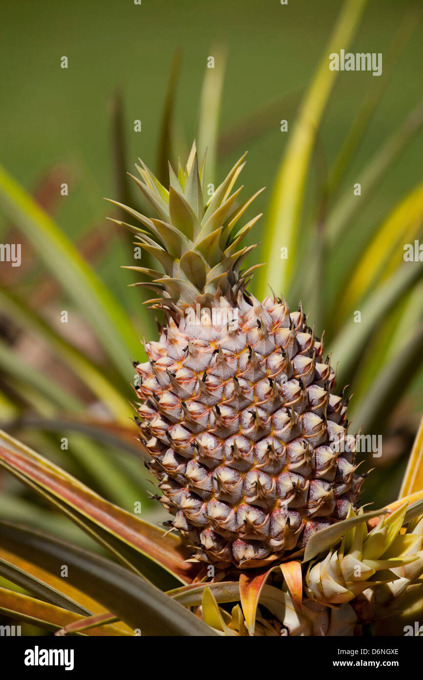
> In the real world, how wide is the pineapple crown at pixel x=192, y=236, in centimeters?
About 8.5 cm.
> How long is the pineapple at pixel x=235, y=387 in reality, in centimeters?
Estimated 20.2 cm.
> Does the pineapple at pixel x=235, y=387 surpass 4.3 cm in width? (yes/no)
yes
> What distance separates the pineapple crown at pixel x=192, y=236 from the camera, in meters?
It's roughly 0.404 m from the lens.
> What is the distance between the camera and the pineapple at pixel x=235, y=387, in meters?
Close to 0.368 m.
